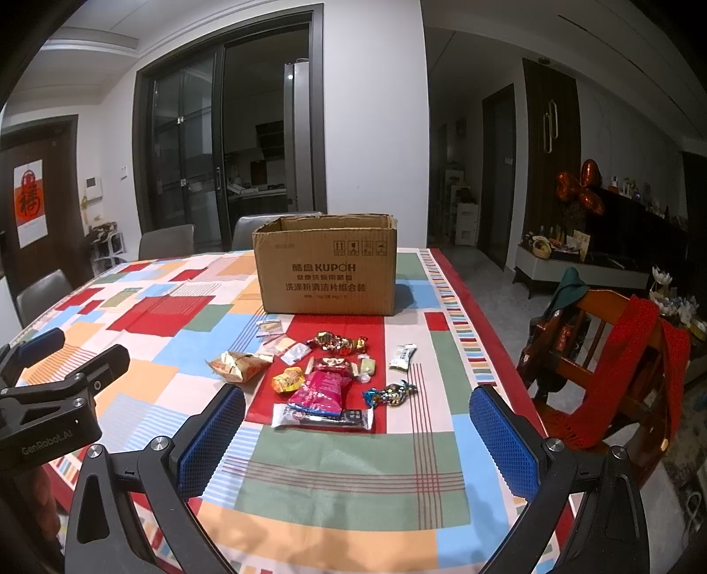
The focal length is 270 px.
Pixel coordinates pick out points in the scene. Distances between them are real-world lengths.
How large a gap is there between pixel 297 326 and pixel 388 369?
0.179 metres

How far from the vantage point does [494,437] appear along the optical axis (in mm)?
82

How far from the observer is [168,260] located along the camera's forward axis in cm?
87.7

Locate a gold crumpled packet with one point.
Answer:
(238, 366)

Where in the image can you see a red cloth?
(618,353)

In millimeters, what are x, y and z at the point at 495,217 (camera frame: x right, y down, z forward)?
(1645, -1037, 2854)

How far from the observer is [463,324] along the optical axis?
437 mm

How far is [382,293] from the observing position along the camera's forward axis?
447 mm

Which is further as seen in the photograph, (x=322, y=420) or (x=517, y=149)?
(x=517, y=149)

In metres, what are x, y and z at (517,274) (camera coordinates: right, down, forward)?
(1.571, -0.291, 2.342)

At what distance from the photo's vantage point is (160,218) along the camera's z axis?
1.717 m

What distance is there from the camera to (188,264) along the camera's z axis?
0.800 metres

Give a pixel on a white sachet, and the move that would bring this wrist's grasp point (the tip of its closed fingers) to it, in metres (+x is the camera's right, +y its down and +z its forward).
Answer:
(403,355), offset (0.060, 0.033, 0.228)

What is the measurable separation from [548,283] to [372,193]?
1888mm

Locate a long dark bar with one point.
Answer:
(322,417)

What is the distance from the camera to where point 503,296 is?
84.38 inches

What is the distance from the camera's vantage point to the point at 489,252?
3085 millimetres

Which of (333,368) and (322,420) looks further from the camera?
(333,368)

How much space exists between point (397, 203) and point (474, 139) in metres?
2.667

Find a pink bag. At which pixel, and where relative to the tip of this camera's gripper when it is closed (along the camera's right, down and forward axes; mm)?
[320, 388], offset (-40, 53, 149)

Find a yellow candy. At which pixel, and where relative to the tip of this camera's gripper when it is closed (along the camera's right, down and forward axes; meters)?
(287, 379), offset (-0.085, 0.054, 0.180)

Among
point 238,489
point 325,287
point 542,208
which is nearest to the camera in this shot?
point 238,489

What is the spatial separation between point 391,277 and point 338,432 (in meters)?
0.257
